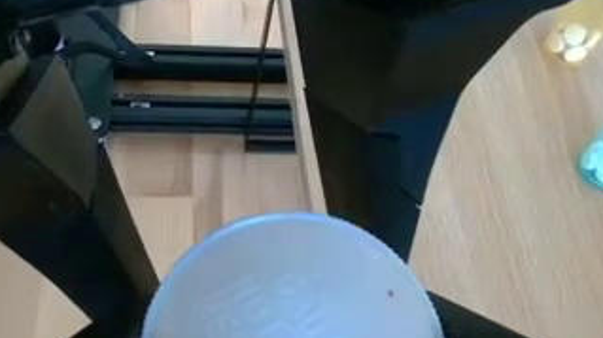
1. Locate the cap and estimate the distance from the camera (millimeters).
<178, 306>, 87 mm
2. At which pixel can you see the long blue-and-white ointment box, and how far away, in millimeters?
The camera can't see the long blue-and-white ointment box from here.
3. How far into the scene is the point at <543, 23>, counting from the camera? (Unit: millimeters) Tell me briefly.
Roughly 355 mm.
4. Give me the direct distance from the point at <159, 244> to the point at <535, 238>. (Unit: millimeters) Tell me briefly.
230 mm
